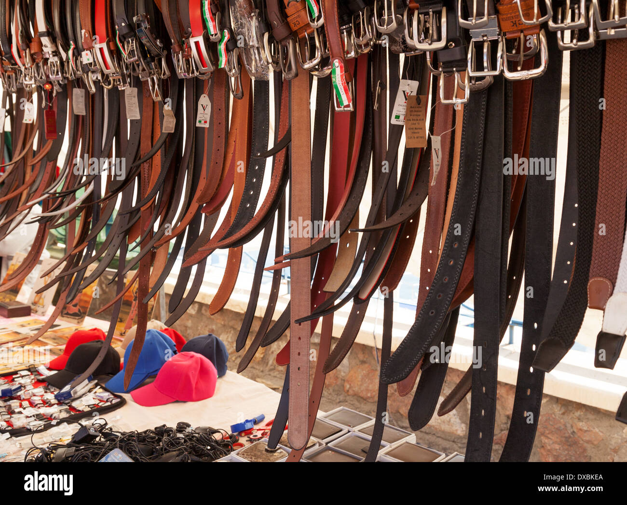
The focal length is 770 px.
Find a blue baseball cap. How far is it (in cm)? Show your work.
Pixel: (145, 360)
Edges: (113, 391), (169, 337)
Span in the image = √((169 − 113)² + (391 − 337)²) = 78 px
Real span ≈ 22.7 cm
Depth = focal length × real span ÷ span in the image = 770 × 22.7 ÷ 78 = 224.1 cm
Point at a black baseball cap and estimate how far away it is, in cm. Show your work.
Pixel: (85, 362)
Edges: (46, 379), (116, 352)
Span in the image = √((116 − 46)² + (379 − 352)²) = 75 px
Real span ≈ 22.1 cm
Depth = focal length × real span ÷ span in the image = 770 × 22.1 ÷ 75 = 226.9 cm
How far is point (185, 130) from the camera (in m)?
1.573
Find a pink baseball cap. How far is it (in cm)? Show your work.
Pixel: (179, 381)
Edges: (133, 399), (215, 368)
Span in the image = √((215 − 133)² + (399 − 368)²) = 88 px
Real span ≈ 23.9 cm
Depth = focal length × real span ÷ span in the image = 770 × 23.9 ÷ 88 = 209.1 cm
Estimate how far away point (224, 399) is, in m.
2.102
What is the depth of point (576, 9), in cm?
106.5
